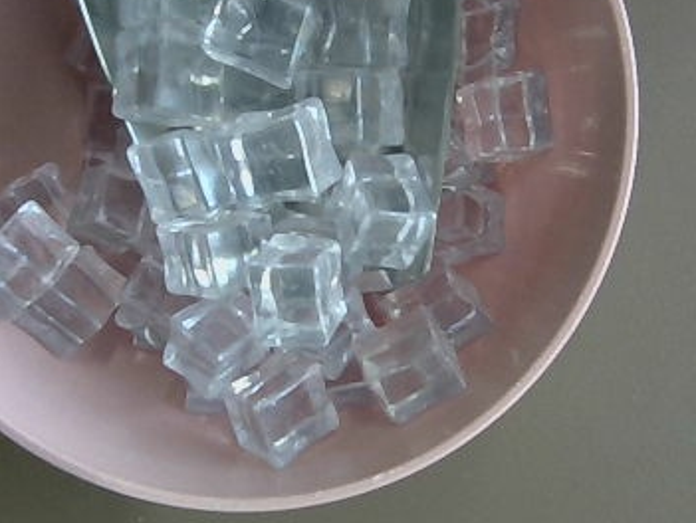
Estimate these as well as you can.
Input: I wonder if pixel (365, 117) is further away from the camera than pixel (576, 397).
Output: No.
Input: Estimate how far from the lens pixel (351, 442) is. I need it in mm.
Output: 257 millimeters.
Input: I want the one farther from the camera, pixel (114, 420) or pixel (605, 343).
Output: Pixel (605, 343).
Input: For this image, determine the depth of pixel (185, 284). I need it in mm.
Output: 248 millimeters.
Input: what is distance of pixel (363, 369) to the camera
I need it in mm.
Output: 261 millimeters.
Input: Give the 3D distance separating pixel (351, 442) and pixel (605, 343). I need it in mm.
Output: 122 millimeters.
